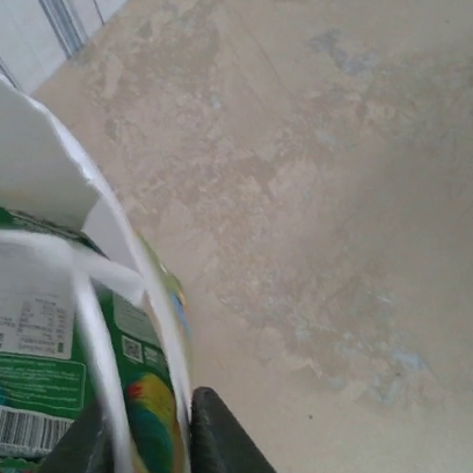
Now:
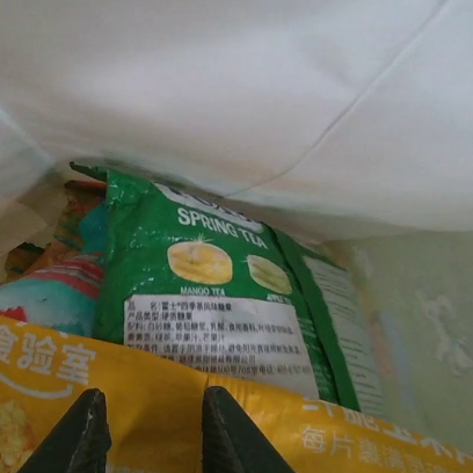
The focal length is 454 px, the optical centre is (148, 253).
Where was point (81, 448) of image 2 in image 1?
on the gripper
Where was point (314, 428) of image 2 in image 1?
out of view
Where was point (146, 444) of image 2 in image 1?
out of view
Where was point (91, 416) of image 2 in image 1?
on the gripper
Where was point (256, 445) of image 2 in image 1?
on the gripper
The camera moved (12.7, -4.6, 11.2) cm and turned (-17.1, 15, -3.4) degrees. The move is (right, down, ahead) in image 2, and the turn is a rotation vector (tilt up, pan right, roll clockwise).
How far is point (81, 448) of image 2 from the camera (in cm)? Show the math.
Match in image 1: it moves with the camera, so can't triangulate
Depth by eye ~ 7.1 cm
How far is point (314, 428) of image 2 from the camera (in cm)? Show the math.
Match in image 1: out of view, so can't triangulate
Depth by eye ~ 10.4 cm
